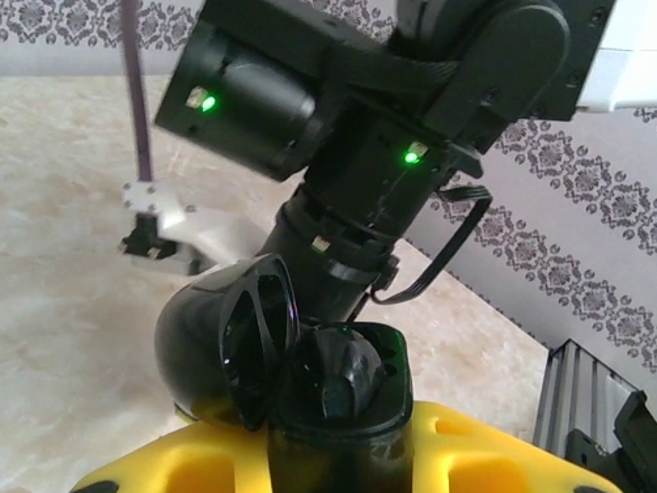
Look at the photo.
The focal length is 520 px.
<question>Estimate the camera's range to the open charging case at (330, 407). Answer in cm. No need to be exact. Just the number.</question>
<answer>7</answer>
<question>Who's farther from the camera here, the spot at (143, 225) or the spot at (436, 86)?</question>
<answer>spot at (143, 225)</answer>
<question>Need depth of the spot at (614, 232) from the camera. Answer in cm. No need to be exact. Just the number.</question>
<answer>70</answer>
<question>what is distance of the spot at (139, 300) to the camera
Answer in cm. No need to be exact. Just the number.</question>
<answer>43</answer>
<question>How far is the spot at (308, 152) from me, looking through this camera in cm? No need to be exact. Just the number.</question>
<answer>21</answer>
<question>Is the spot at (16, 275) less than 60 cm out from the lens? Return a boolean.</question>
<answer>true</answer>
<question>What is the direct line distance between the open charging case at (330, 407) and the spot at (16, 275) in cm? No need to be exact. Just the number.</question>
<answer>40</answer>
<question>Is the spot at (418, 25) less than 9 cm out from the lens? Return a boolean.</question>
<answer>false</answer>
